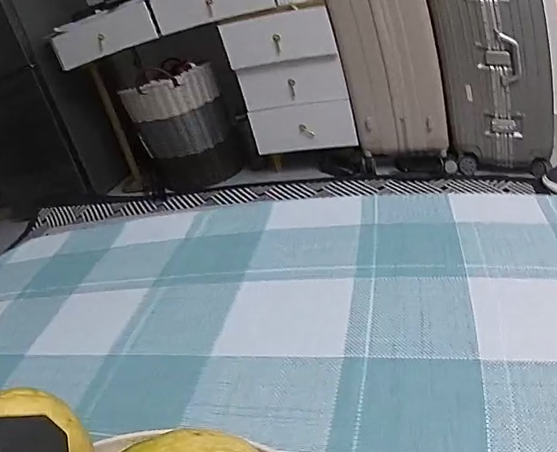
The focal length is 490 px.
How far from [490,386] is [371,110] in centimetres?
136.8

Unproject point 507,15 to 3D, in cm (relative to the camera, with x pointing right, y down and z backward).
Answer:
(66.9, -65.0, -119.5)

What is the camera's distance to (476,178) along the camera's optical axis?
144.0cm

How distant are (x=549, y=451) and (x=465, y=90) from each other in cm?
137.3

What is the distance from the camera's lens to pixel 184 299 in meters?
0.326

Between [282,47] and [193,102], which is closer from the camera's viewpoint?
[282,47]

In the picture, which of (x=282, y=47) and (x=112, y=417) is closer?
(x=112, y=417)

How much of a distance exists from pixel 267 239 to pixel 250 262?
32 mm

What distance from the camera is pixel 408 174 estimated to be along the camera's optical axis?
1.521 m

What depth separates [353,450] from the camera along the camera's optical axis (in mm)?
194

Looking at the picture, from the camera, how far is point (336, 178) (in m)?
1.604

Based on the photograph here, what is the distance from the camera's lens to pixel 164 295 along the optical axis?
33.6 cm

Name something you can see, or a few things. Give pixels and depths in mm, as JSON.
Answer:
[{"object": "woven basket", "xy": [181, 116], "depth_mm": 1635}, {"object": "table stand suitcases", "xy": [444, 52], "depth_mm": 1330}]

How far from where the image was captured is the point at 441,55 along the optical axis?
134.6 cm

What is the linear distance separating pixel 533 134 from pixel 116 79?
1.530 metres

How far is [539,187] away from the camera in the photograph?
4.371ft

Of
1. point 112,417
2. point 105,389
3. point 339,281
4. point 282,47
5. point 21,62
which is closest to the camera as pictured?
point 112,417

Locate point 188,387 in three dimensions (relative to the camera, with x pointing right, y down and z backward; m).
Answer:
(-0.048, 0.087, -0.248)
